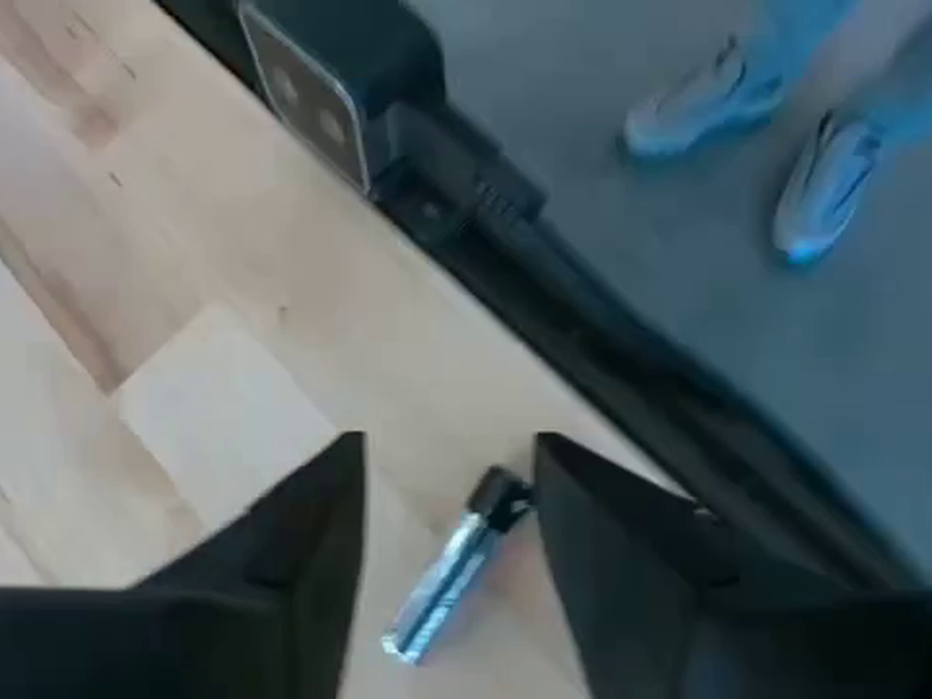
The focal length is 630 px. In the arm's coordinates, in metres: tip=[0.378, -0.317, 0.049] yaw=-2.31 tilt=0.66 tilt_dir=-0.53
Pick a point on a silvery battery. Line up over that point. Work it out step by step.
Silvery battery: pixel (447, 571)
Going straight down, the gripper lands at: (477, 489)
Gap right in the image ≈ -0.008 m
Gap up in the image ≈ -0.019 m
Image right, in the arm's axes = (cos(yaw), sin(yaw)) = (cos(-2.31), sin(-2.31)) = (-0.674, -0.739)
Image up, in the arm's axes = (-sin(yaw), cos(yaw)) = (0.739, -0.674)
Move = gap right × image right + gap up × image up = -0.008 × (-0.674, -0.739) + (-0.019) × (0.739, -0.674) = (-0.009, 0.019) m
Target = tip + move = (0.378, -0.317) + (-0.009, 0.019) = (0.369, -0.298) m
Distance to move = √((-0.009)² + 0.019²) = 0.021 m
Lined up to begin with (within 0.02 m)? 0.021 ≥ 0.02, so no
